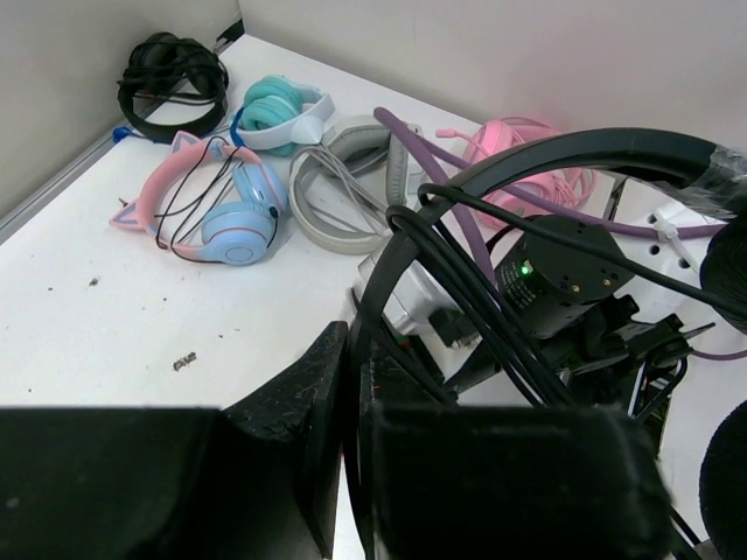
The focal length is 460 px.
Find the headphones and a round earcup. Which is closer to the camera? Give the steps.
Headphones: pixel (273, 121), depth: about 62.8 cm
Round earcup: pixel (237, 228), depth: about 53.9 cm
Comparison: 53.9 < 62.8
Closer: round earcup
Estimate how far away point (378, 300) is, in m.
0.114
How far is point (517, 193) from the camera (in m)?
0.541
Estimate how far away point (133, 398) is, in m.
0.508
